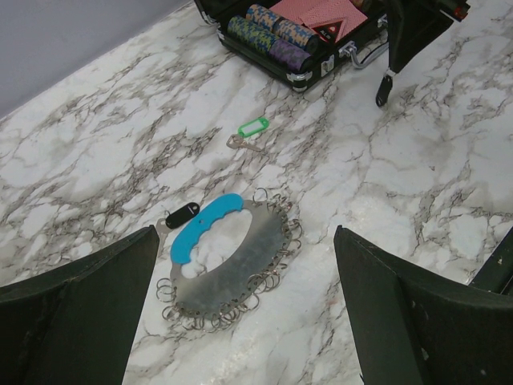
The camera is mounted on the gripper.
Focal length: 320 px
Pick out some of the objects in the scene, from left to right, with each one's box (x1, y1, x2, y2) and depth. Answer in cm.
1. key with black tag: [165, 202, 200, 229], 41.1 cm
2. metal ring comb with blue handle: [170, 193, 244, 265], 39.2 cm
3. black poker chip case: [195, 0, 386, 92], 47.3 cm
4. key with green tag: [238, 117, 269, 138], 47.4 cm

